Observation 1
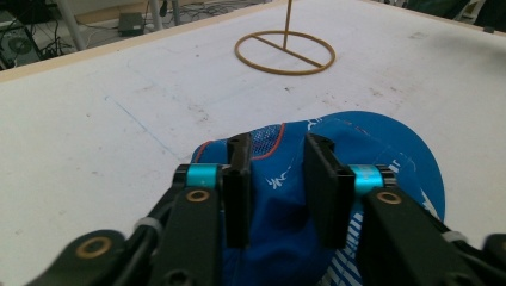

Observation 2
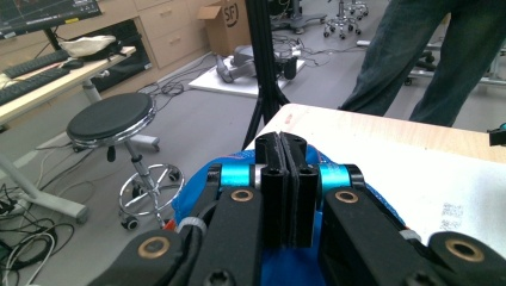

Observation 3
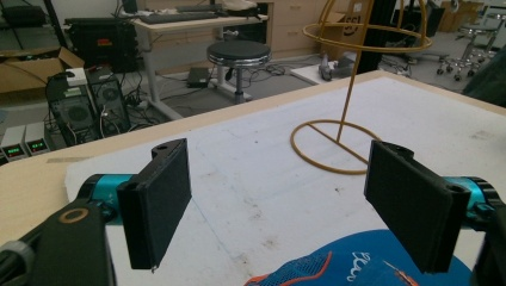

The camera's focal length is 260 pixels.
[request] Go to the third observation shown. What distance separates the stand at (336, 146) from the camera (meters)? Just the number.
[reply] 0.436
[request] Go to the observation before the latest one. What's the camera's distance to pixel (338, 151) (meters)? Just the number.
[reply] 0.502
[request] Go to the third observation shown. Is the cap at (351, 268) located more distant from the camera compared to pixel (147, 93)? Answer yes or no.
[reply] no
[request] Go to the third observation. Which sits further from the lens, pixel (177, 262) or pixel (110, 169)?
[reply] pixel (110, 169)
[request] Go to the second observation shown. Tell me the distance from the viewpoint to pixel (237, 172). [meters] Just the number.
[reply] 0.092
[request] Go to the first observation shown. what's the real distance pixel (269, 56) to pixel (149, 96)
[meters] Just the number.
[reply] 0.192
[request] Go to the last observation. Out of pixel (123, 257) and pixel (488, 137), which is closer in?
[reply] pixel (123, 257)
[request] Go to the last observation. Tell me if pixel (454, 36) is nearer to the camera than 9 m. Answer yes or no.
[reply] yes
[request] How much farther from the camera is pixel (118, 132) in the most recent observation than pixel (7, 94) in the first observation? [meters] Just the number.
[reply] 1.235
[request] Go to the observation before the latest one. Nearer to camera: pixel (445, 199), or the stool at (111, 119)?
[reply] pixel (445, 199)
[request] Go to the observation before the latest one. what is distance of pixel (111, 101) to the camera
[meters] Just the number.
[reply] 1.033
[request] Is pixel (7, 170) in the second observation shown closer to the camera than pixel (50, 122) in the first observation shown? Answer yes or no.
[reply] no
